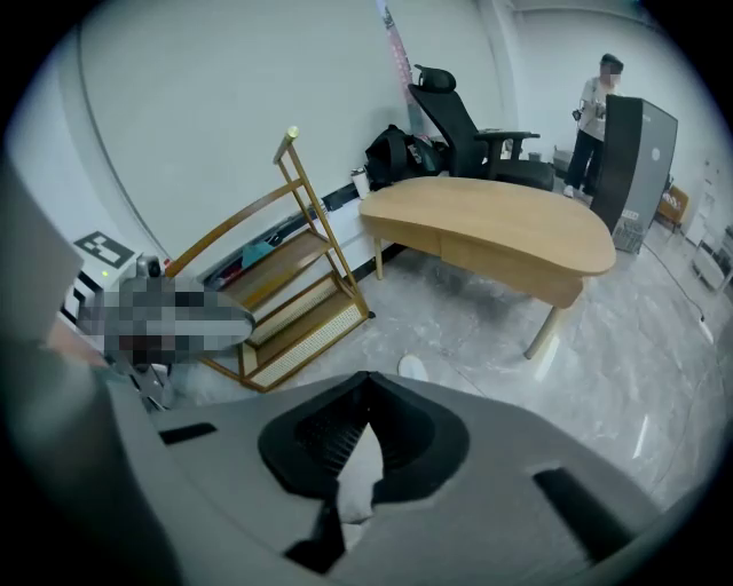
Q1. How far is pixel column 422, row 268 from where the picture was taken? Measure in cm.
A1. 103 centimetres

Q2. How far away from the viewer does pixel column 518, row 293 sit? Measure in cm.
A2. 71 centimetres

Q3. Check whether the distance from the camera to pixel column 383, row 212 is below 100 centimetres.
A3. yep

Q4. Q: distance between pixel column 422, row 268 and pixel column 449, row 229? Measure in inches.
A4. 23 inches

